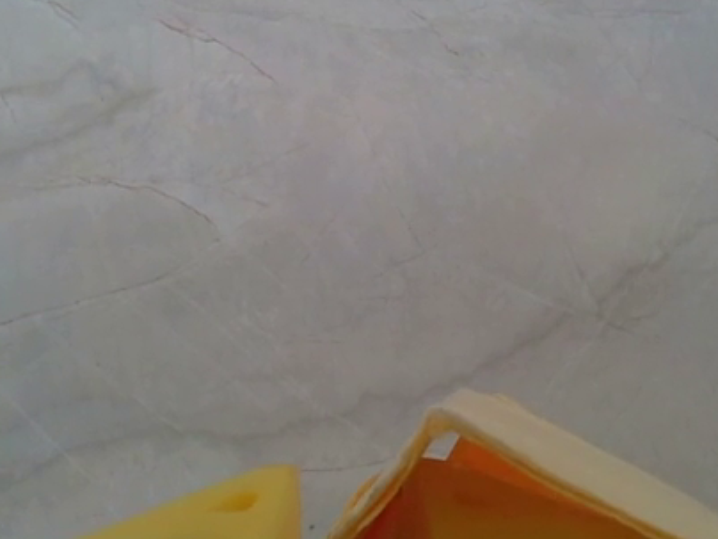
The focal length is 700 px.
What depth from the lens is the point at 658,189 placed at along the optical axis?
210mm

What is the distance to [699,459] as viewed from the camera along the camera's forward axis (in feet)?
0.607

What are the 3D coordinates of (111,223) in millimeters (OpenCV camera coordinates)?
(-80, -15, 222)

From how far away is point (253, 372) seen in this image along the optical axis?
203 millimetres

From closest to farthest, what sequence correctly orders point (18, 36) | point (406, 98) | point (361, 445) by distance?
point (361, 445)
point (406, 98)
point (18, 36)

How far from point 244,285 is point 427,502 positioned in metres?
0.140

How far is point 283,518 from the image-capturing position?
0.257 feet

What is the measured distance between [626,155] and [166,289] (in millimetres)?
147

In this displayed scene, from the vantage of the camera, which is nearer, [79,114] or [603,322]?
[603,322]

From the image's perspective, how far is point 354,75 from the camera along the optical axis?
0.761 ft

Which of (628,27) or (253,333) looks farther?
(628,27)

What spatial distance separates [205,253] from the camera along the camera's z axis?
0.216 meters

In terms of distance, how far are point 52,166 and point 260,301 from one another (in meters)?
0.088

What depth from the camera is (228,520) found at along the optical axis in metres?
0.075

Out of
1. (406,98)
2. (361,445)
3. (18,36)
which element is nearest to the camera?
(361,445)

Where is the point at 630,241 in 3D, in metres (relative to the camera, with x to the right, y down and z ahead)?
(0.079, -0.008, 0.205)

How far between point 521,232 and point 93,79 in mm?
156

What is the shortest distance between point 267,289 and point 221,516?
13.7cm

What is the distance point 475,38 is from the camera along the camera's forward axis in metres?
0.232

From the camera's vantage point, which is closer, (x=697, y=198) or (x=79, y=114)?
(x=697, y=198)

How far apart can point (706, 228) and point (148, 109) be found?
0.181m

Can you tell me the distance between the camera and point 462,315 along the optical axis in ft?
0.665

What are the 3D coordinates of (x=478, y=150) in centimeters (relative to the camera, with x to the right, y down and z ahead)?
(3.8, -3.8, 21.9)
